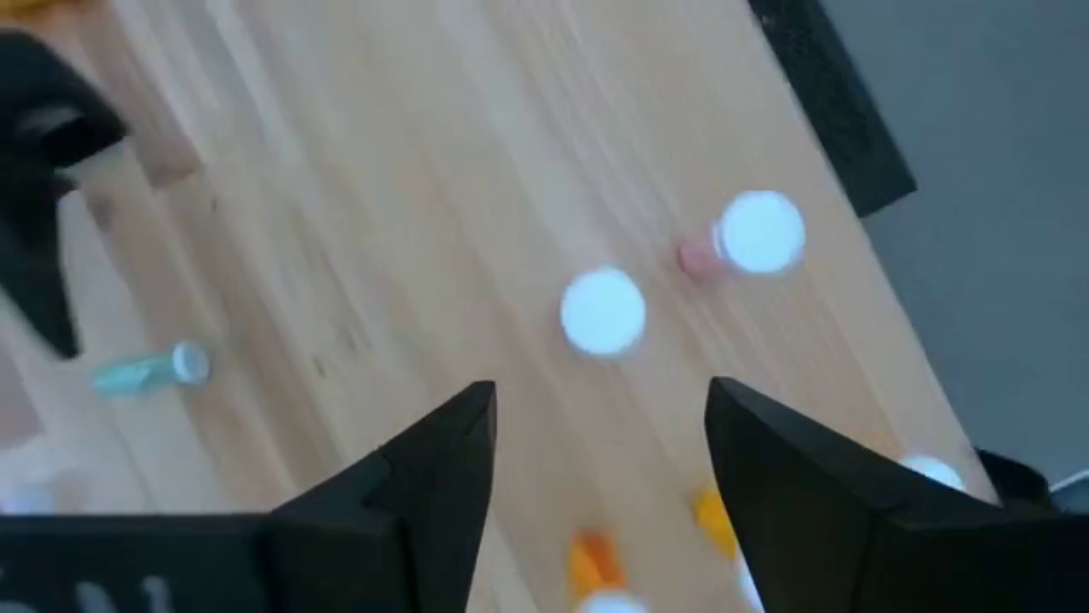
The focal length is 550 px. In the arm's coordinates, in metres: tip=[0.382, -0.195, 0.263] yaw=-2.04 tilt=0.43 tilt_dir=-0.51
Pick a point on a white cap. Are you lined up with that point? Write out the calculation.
White cap: at (603, 309)
Going straight down, the gripper lands at: (571, 375)
Offset right in the picture ≈ 0.006 m
Offset up in the picture ≈ 0.023 m
Picture right, in the arm's axes = (cos(yaw), sin(yaw)) = (cos(-2.04), sin(-2.04)) = (-0.452, -0.892)
Picture up, in the arm's axes = (-sin(yaw), cos(yaw)) = (0.892, -0.452)
Move = offset right · picture right + offset up · picture up = 0.006 · (-0.452, -0.892) + 0.023 · (0.892, -0.452) = (0.018, -0.016) m
Goal = tip + move = (0.382, -0.195) + (0.018, -0.016) = (0.400, -0.211) m
Length of the move = √(0.018² + (-0.016)²) = 0.024 m
Lined up (within 0.02 m)? 0.024 ≥ 0.02, so no
